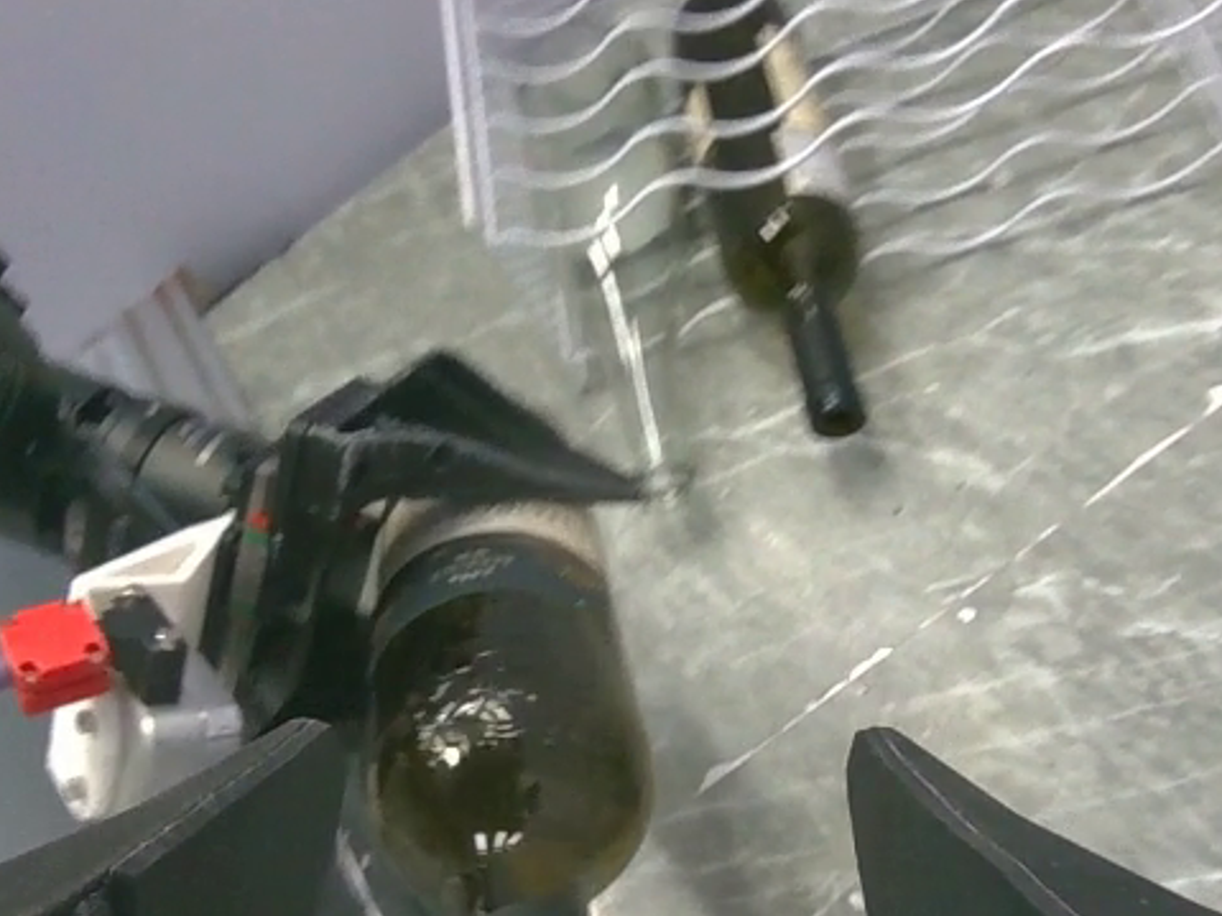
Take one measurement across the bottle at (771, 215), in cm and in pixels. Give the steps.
Real span ≈ 7.0 cm
Endpoints: (715, 231), (848, 194)
Span in pixels = √((848 - 715)² + (231 - 194)²) = 138 px
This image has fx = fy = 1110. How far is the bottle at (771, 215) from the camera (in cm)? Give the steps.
Distance = focal length × real span / span in pixels = 1110 × 7.0 / 138 = 56.3 cm
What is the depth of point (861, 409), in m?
0.53
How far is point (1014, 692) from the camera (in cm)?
50.2
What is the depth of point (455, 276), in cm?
72.1
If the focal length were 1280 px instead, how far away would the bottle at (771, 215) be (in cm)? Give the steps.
Distance = focal length × real span / span in pixels = 1280 × 7.0 / 138 = 64.9 cm
